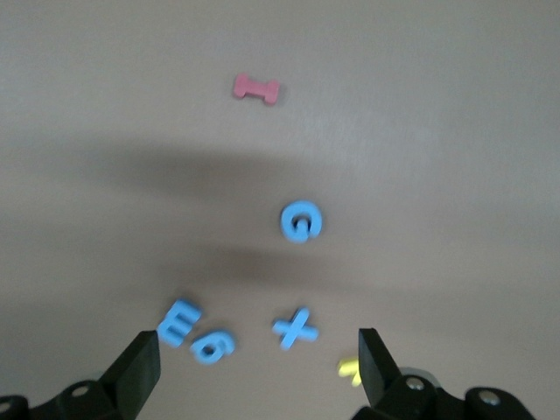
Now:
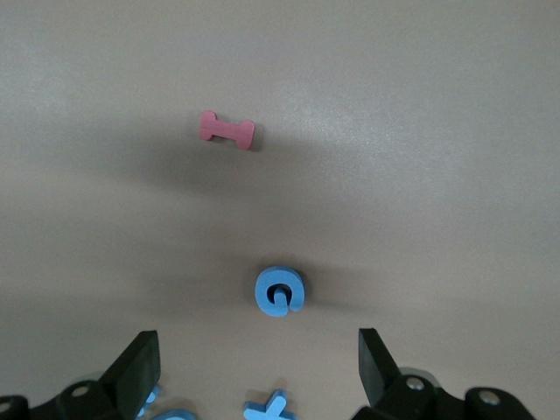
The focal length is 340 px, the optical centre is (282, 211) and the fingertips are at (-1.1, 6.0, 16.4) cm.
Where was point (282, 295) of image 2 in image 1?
[304, 224]
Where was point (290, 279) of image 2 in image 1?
[311, 209]
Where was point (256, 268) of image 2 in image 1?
[281, 203]
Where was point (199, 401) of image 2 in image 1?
[235, 320]
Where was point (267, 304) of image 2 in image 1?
[291, 233]
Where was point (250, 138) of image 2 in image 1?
[276, 96]
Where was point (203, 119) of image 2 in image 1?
[237, 80]
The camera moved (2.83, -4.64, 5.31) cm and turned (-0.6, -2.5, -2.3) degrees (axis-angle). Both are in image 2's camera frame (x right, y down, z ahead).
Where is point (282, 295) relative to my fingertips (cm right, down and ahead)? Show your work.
Match in image 1: (304, 224)
Lens distortion: small
Corrected for the turn = (304, 224) rotated by (0.6, 2.5, 2.3) degrees = (318, 222)
Disparity in y = 222 - 295 = -73 px
Pixels from centre = 222 - 211 = 11 px
Depth = (focal length · move down - pixels from centre · move ahead) / disparity = (340 · (-4.64) - 11 · 5.31) / (-73) = (-1577.6 - 58.41) / (-73) = -1636.01 / (-73) = 22.4 cm
Right of the camera = (x - centre x) · depth / focal length = (282 - 282) · 22.4 / 340 = 0.0 cm
Down from the camera = (y - centre y) · depth / focal length = (295 - 211) · 22.4 / 340 = 5.5 cm
From the fingertips = (right, down, depth) - fingertips = (0.0, 5.5, 22.4) - (-1.1, 6.0, 16.4) = (1.1, -0.5, 6.0) cm
If I closed now, would that point be between the fingertips? no
